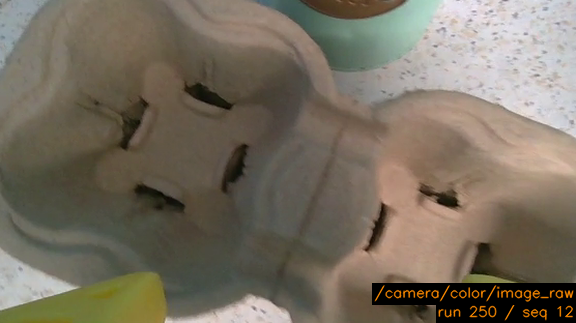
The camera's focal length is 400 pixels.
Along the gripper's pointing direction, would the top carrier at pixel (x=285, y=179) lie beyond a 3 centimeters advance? yep
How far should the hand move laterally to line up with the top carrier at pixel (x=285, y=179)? 0.8 centimeters left
